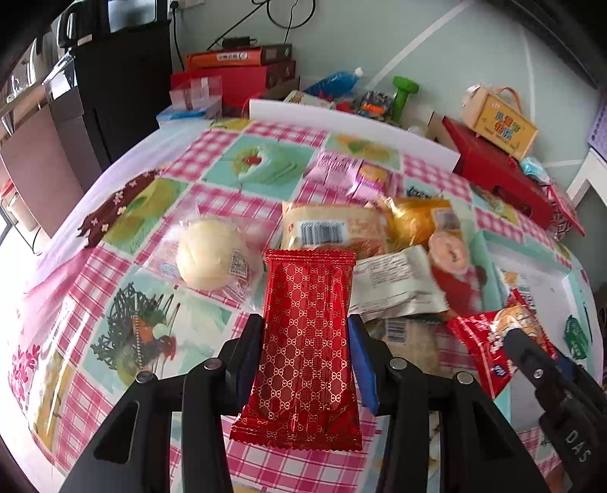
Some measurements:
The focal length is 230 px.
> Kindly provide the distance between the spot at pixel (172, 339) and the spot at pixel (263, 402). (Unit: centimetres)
10.8
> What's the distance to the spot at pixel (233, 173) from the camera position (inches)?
10.5
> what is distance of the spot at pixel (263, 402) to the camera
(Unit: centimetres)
9.0
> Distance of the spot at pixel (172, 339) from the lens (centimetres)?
15.6
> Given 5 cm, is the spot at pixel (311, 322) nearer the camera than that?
no
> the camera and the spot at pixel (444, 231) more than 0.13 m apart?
yes
